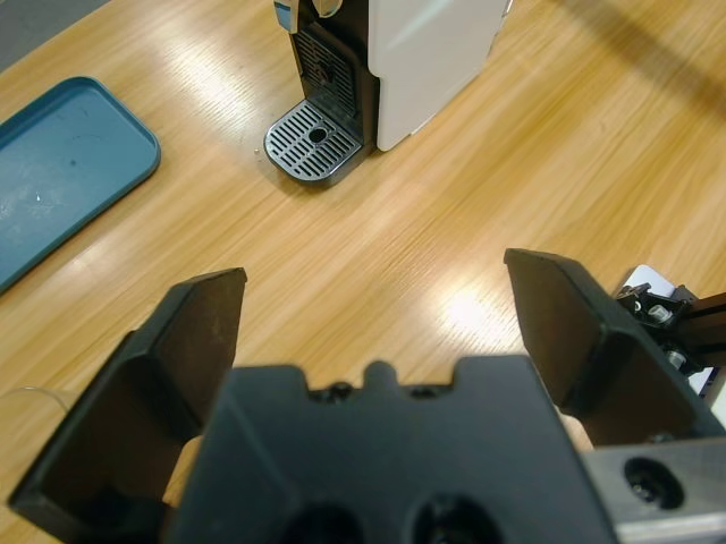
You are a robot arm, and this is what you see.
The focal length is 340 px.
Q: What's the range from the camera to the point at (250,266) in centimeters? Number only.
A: 33.1
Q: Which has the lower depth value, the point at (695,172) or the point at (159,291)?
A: point at (159,291)
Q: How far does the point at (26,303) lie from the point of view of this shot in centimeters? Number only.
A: 31.1
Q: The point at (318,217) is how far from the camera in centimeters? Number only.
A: 34.9
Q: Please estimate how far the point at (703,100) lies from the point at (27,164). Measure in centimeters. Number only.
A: 80.6
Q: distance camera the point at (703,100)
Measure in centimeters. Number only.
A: 41.5
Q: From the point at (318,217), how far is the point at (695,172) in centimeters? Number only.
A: 44.0
